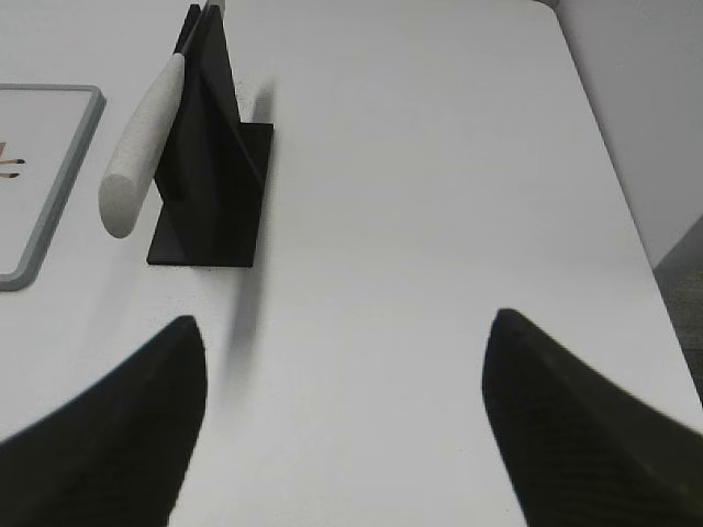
please estimate depth for the stand located at (215, 164)
Answer in a sentence.

It's about 40.1 centimetres away.

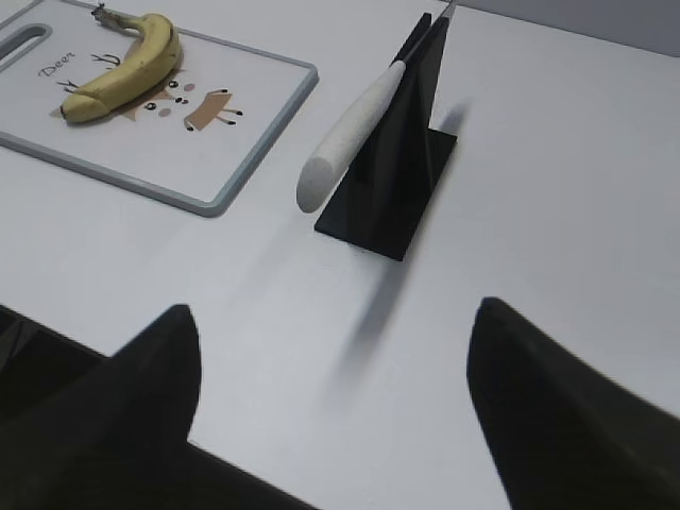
please estimate depth for the knife handle located at (345, 132)
Answer in a sentence.

It's about 29.2 centimetres away.

